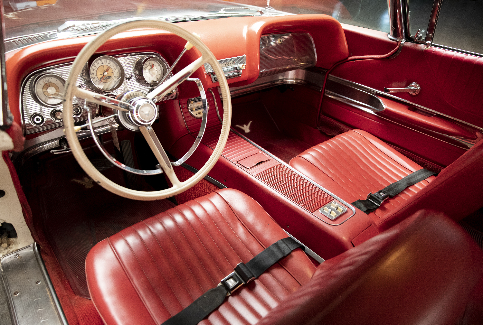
How far from the chrome gauge cluster trim located at [64, 74] is the red seat cushion located at [359, 168]?
Best guess: 0.96 m.

Need depth of the surface at [412, 96] from the camera.
Looks like 1.45 m.

Estimate how far from the lens the white steering wheel located at [146, 114] is.
Its depth is about 0.85 m.

From this vantage point, how far off is the surface at [60, 217]?
About 1.39 m from the camera.

